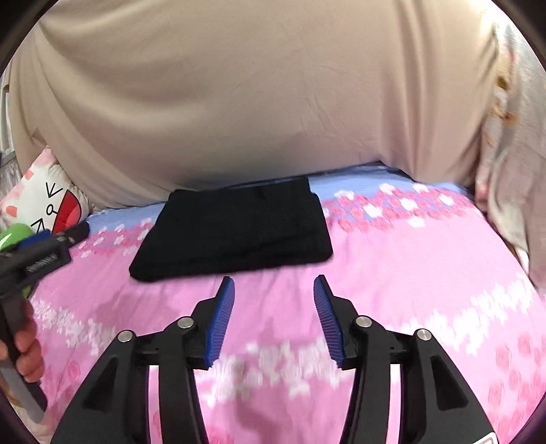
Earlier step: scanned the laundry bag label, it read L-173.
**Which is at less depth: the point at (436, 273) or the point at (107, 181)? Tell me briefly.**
The point at (436, 273), it seems.

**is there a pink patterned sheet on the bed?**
Yes, the bed has a pink sheet with a floral pattern.

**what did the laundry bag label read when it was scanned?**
The laundry bag label read L-173.

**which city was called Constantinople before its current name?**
Istanbul

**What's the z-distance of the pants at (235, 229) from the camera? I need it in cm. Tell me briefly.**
Approximately 34.8 cm.

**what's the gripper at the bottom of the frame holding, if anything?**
It isn't holding anything.

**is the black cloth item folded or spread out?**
Folded up

